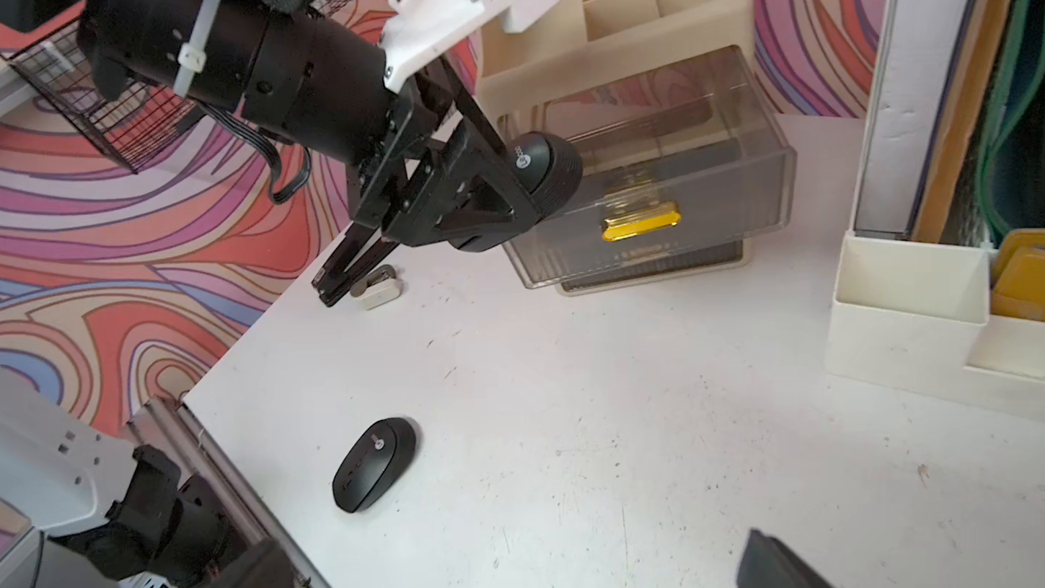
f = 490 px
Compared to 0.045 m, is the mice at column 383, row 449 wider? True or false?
true

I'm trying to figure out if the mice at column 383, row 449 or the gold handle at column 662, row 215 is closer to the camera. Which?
gold handle

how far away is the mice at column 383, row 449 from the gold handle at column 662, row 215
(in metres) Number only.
0.350

